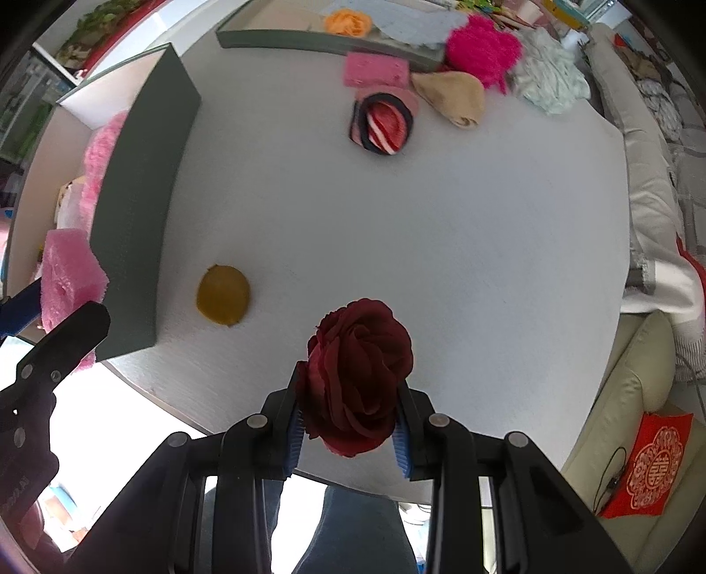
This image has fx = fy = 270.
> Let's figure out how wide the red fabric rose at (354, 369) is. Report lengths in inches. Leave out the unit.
1.3
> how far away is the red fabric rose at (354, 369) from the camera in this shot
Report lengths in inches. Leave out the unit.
3.6
